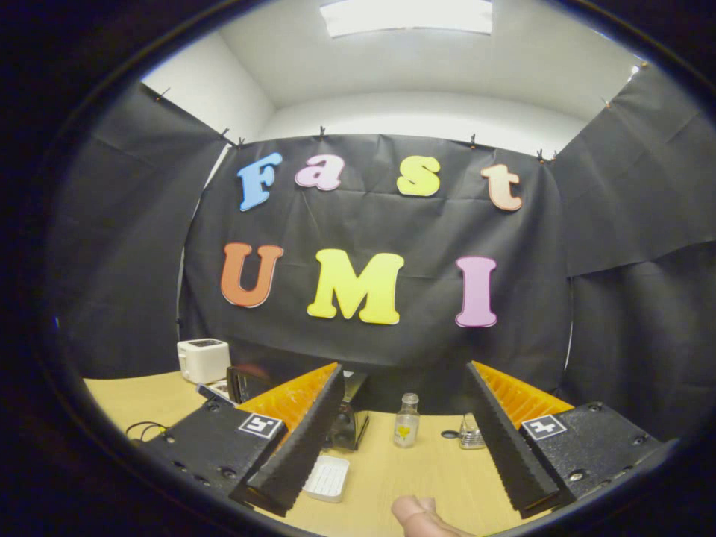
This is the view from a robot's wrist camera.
Prompt: Which is further off, the spot at column 369, row 133 or the spot at column 272, row 248? Return JSON.
Response: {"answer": "spot at column 369, row 133"}

Prompt: Depth-wise, the spot at column 437, row 178 or the spot at column 535, row 277: which comes first? Return JSON.
Response: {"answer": "spot at column 535, row 277"}

Prompt: Which of the spot at column 530, row 395 and the spot at column 493, row 326 is at the greater distance from the camera? Return JSON.
Response: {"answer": "spot at column 493, row 326"}

Prompt: depth from camera for the spot at column 383, row 412
[centimetres] Return JSON.
Response: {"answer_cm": 75.1}

